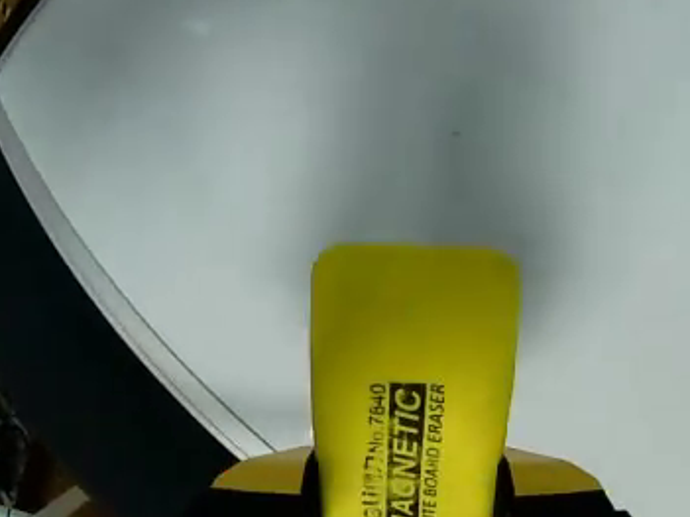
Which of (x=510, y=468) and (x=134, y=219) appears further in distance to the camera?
(x=134, y=219)

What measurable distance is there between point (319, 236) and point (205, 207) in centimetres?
5.6

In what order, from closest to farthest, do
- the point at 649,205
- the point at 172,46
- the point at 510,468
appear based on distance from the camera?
the point at 510,468
the point at 649,205
the point at 172,46

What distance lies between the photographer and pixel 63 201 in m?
0.195

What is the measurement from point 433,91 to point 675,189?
12.7 centimetres

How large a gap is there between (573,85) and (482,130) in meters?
0.052

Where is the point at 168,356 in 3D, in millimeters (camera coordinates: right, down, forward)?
(-87, 46, 184)

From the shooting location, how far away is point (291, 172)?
0.577 feet

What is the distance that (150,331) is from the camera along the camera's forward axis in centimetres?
18.6

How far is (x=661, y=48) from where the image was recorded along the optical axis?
0.151 metres

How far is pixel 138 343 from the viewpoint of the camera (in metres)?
0.187

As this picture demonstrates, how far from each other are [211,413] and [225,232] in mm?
85

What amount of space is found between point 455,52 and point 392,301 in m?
0.137

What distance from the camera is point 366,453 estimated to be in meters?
0.084

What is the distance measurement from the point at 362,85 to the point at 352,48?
2.0 centimetres

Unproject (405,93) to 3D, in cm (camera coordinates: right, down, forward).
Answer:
(2.5, -7.2, 17.0)

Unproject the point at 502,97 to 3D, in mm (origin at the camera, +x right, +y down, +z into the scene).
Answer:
(67, -72, 164)

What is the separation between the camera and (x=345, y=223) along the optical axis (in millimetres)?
173

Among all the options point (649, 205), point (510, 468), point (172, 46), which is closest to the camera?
point (510, 468)

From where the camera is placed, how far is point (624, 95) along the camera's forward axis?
0.155m

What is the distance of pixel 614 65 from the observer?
15.6 centimetres

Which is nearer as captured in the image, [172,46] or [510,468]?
[510,468]

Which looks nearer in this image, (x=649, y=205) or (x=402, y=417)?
(x=402, y=417)
